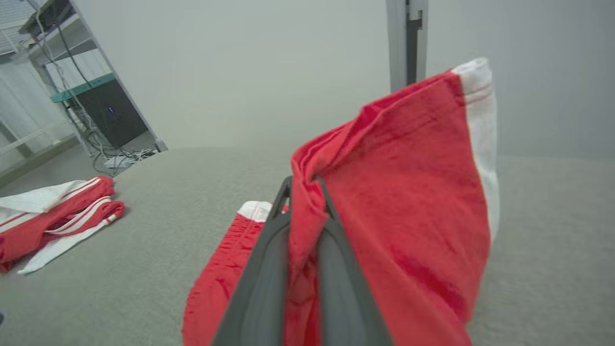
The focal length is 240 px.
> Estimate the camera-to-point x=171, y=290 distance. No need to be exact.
Maybe 22 centimetres.
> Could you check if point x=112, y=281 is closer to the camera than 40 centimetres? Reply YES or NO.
YES
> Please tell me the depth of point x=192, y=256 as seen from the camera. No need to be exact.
Roughly 25 centimetres.
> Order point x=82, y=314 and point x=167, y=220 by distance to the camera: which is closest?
It's point x=82, y=314.
